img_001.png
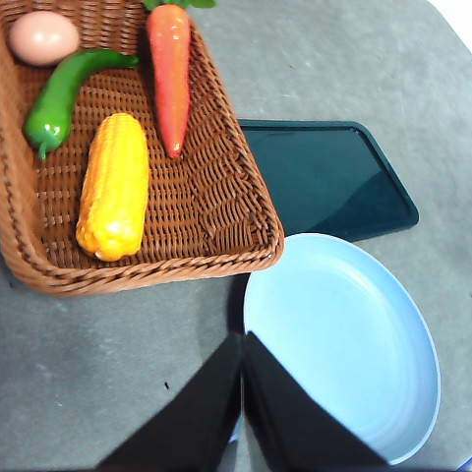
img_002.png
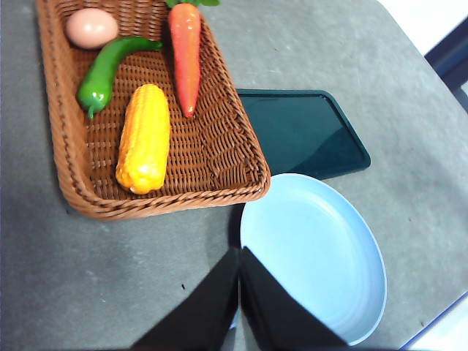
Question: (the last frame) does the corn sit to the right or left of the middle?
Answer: left

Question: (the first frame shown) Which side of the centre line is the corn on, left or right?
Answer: left

